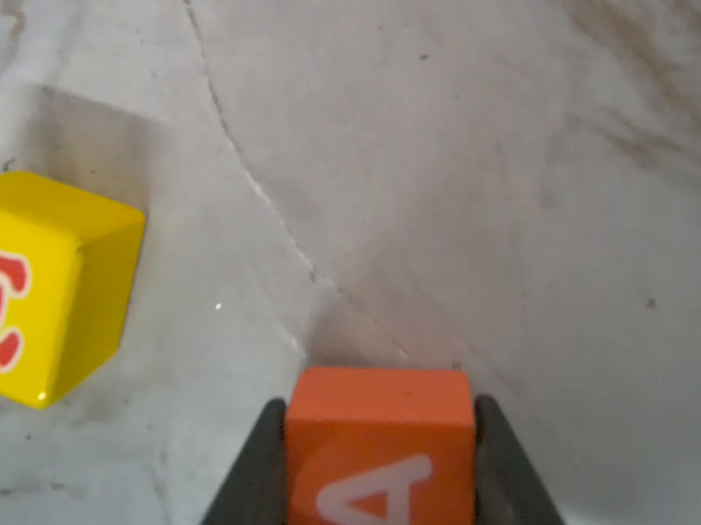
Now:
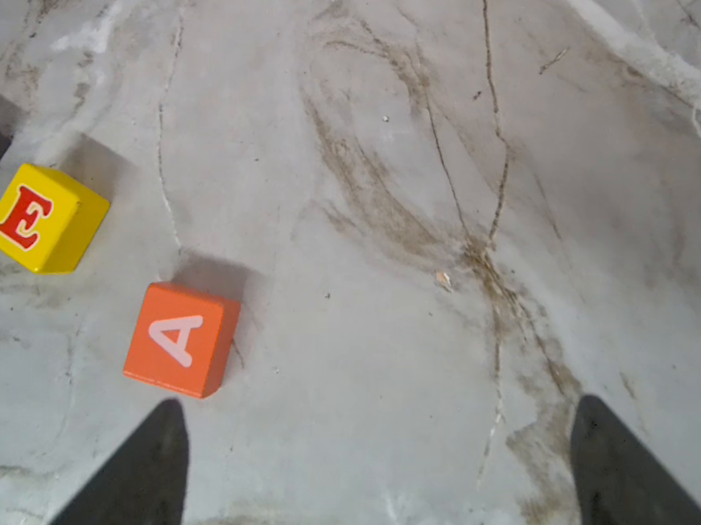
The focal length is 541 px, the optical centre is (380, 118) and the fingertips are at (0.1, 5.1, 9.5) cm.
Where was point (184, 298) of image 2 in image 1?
[377, 429]
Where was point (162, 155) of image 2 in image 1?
[218, 94]
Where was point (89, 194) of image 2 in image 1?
[98, 212]
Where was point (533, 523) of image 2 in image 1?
out of view
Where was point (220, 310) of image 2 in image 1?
[462, 433]
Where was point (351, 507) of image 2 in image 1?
out of view
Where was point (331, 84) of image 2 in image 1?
out of view
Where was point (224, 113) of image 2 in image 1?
out of view
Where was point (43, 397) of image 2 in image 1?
out of view
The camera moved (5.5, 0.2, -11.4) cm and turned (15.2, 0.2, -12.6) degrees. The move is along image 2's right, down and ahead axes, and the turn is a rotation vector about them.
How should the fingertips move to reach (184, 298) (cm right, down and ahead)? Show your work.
Same point in image 1: (377, 429)
Lens distortion: small
Corrected for the turn = (377, 429) rotated by (-15.2, -0.2, 12.6) degrees = (273, 648)
Parallax in y = 648 - 298 = 350 px
Pixels from centre = 648 - 118 = 530 px
Depth = (focal length · move down - pixels from centre · move ahead) / parallax = (541 · 0.2 - 530 · (-11.4)) / 350 = (108.2 - (-6042)) / 350 = 6150.2 / 350 = 17.6 cm
Right of the camera ≈ -6.4 cm
Down from the camera ≈ 5.5 cm
From the fingertips = (right, down, depth) - fingertips = (-6.4, 5.5, 17.6) - (0.1, 5.1, 9.5) = (-6.5, 0.4, 8.1) cm
Between the fingers? no
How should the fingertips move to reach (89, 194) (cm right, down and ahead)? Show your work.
Same point in image 1: (98, 212)
Lens distortion: small
Corrected for the turn = (98, 212) rotated by (-15.2, -0.2, 12.6) degrees = (45, 298)
Parallax in y = 298 - 194 = 104 px
Pixels from centre = 298 - 118 = 180 px
Depth = (focal length · move down - pixels from centre · move ahead) / parallax = (541 · 0.2 - 180 · (-11.4)) / 104 = (108.2 - (-2052)) / 104 = 2160.2 / 104 = 20.8 cm
Right of the camera ≈ -11.2 cm
Down from the camera ≈ 2.7 cm
From the fingertips = (right, down, depth) - fingertips = (-11.2, 2.7, 20.8) - (0.1, 5.1, 9.5) = (-11.3, -2.4, 11.3) cm
Between the fingers? no
